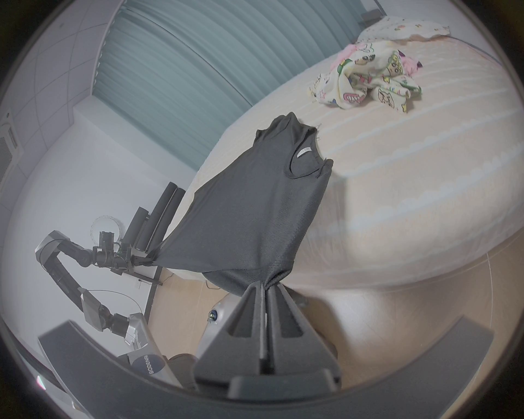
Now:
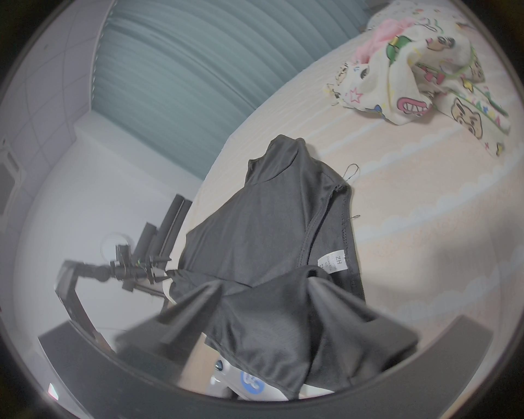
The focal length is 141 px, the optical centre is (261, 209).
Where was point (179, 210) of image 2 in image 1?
[172, 197]
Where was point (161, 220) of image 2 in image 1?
[153, 206]
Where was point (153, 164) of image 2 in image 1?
[149, 151]
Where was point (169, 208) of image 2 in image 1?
[161, 195]
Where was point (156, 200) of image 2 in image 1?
[150, 187]
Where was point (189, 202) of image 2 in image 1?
[182, 190]
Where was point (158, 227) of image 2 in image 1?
[150, 212]
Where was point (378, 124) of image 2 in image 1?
[335, 110]
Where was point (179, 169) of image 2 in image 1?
[174, 159]
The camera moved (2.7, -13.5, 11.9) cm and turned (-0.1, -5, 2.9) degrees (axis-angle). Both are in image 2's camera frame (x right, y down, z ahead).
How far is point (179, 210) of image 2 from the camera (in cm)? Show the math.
Match in image 1: (172, 197)
Lens distortion: too large to triangulate
Depth by eye ≈ 197.5 cm
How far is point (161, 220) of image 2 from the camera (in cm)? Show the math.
Match in image 1: (153, 206)
Lens distortion: too large to triangulate
Depth by eye ≈ 185.5 cm
